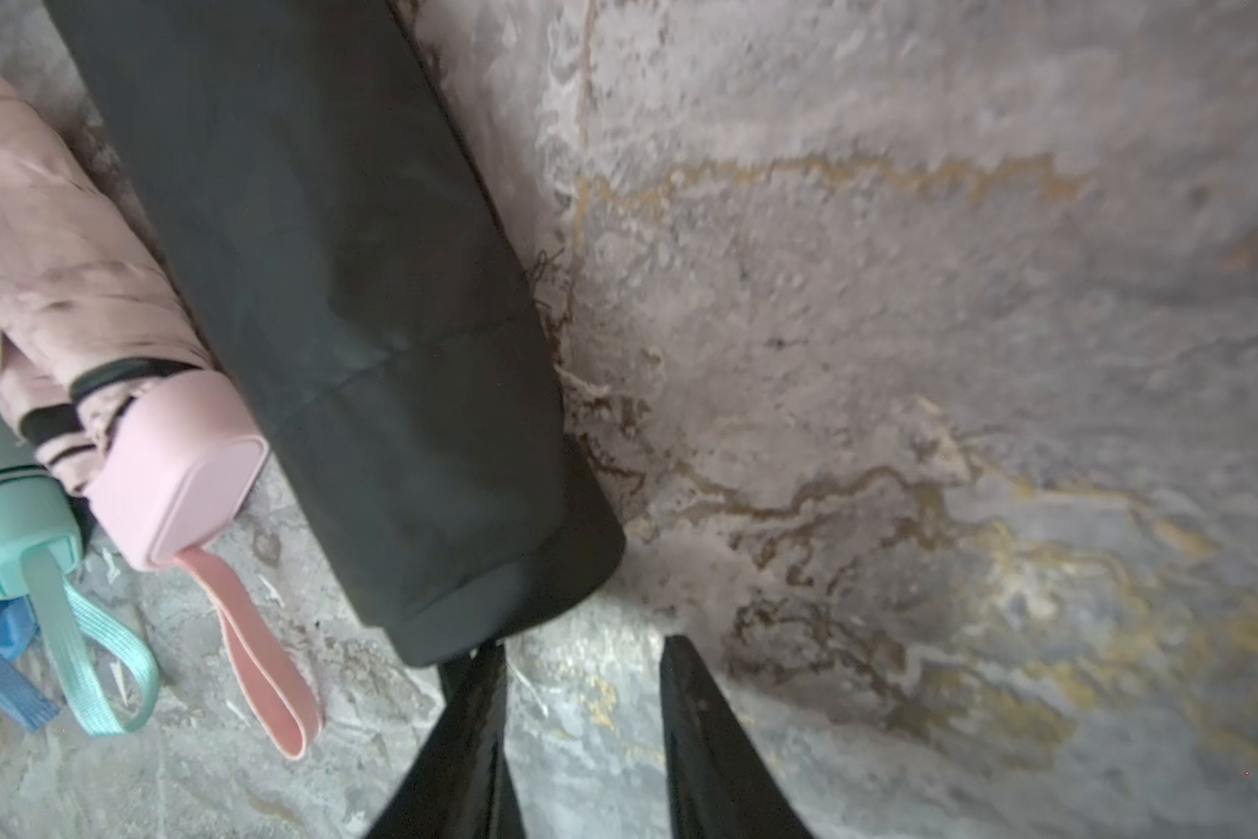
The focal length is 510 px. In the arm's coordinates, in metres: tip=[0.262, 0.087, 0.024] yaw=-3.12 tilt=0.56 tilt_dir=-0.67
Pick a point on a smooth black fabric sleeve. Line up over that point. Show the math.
Smooth black fabric sleeve: at (332, 289)
Going straight down, the gripper lands at: (624, 626)
Gap right in the image ≈ -0.040 m
Gap up in the image ≈ 0.066 m
Image right, in the arm's axes = (cos(yaw), sin(yaw)) = (cos(-3.12), sin(-3.12)) = (-1.000, -0.022)
Image up, in the arm's axes = (-sin(yaw), cos(yaw)) = (0.022, -1.000)
Move = gap right × image right + gap up × image up = -0.040 × (-1.000, -0.022) + 0.066 × (0.022, -1.000) = (0.041, -0.065) m
New position = tip + move = (0.262, 0.087) + (0.041, -0.065) = (0.303, 0.022) m
Length of the move = √(0.041² + (-0.065)²) = 0.077 m
Lined up to begin with (within 0.02 m)? 0.077 ≥ 0.02, so no
